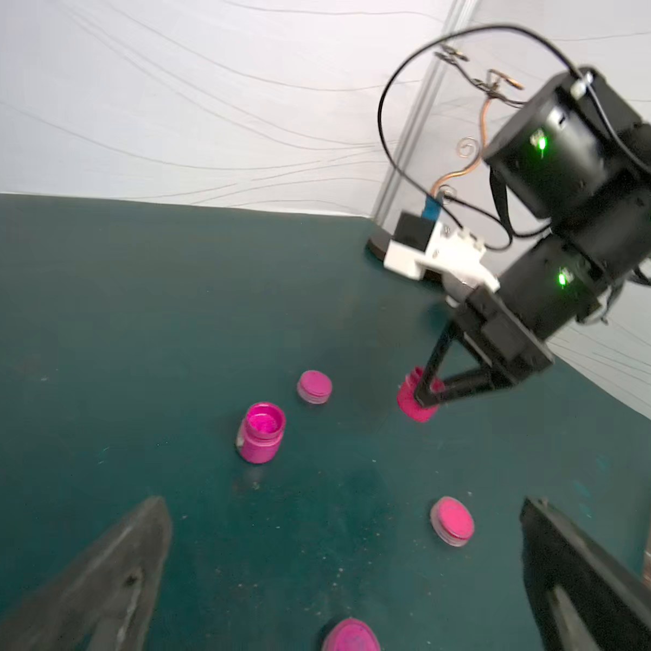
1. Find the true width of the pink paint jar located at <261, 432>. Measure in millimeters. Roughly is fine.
Approx. 32 millimetres
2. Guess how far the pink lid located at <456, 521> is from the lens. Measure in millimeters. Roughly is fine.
Approx. 296 millimetres
